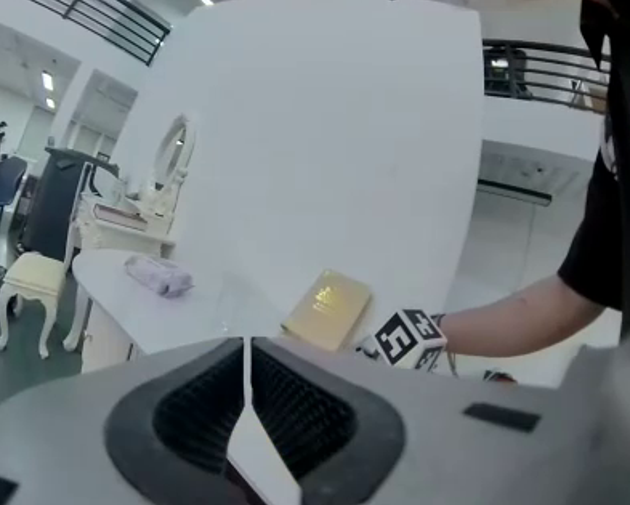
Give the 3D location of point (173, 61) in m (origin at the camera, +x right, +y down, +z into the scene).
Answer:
(-1.491, -2.189, 1.908)

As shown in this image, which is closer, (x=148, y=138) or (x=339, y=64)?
(x=339, y=64)

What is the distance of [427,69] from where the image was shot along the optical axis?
0.719 meters

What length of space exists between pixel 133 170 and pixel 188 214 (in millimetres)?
1302

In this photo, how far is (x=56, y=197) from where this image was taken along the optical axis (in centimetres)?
118.1

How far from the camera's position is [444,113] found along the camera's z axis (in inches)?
27.17

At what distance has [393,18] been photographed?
2.568 feet

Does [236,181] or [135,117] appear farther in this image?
[135,117]

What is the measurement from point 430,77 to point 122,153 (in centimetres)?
308.8

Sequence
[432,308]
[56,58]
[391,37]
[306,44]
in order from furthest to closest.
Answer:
[56,58] > [306,44] > [391,37] > [432,308]

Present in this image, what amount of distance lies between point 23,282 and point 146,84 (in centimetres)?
322.4

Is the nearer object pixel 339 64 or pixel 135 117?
pixel 339 64

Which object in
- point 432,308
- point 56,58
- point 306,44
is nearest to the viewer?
point 432,308

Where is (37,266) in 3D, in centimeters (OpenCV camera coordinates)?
(-133.0, 13.9, 70.5)

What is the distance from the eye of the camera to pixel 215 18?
1.619 metres

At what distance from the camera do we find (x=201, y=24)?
176.9 centimetres

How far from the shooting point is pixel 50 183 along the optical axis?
111.5 cm

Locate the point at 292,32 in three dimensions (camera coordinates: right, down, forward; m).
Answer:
(-0.046, -1.230, 1.052)

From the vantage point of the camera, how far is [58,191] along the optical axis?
1.180 meters

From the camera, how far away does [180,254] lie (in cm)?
118.9

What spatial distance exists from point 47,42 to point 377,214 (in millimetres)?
4336

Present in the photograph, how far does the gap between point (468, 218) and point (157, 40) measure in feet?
15.309

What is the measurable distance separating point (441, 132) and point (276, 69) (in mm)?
911
